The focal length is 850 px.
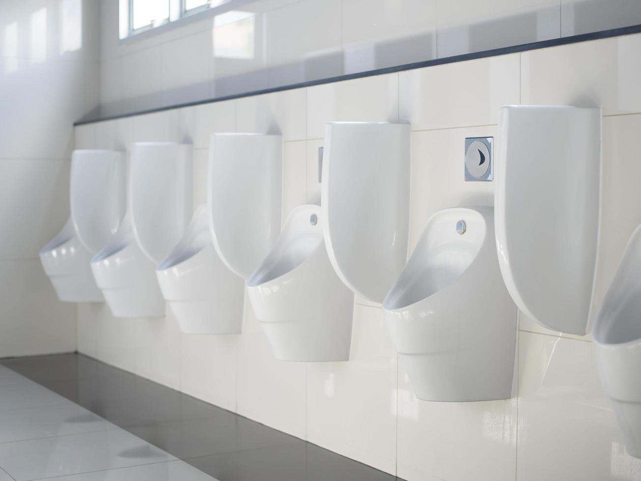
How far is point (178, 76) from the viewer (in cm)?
433

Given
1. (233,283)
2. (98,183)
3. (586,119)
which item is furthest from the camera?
(98,183)

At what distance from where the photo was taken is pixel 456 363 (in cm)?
229

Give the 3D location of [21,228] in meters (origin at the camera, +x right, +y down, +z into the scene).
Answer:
(-1.76, -0.07, 5.00)

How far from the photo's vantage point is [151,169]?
12.4 ft

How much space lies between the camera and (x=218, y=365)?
372 cm

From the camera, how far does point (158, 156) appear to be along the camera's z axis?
3801 millimetres

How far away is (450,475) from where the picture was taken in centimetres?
255

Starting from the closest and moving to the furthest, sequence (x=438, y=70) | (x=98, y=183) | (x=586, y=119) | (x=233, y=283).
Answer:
(x=586, y=119)
(x=438, y=70)
(x=233, y=283)
(x=98, y=183)

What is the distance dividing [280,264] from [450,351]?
0.92 m

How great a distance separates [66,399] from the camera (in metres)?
3.92

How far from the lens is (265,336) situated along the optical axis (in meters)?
3.40

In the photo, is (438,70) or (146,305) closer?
(438,70)

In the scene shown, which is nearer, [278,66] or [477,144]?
[477,144]

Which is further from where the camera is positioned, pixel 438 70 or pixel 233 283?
pixel 233 283

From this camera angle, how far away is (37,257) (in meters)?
5.07

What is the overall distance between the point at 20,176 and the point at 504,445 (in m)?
3.58

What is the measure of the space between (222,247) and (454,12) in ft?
3.91

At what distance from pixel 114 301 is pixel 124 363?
67 cm

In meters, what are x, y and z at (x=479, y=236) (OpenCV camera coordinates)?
(0.44, -0.01, 2.34)

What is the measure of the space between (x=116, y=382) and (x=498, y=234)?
2759 millimetres

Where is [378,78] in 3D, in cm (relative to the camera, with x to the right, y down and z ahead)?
(19, -53, 277)

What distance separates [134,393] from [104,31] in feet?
7.59
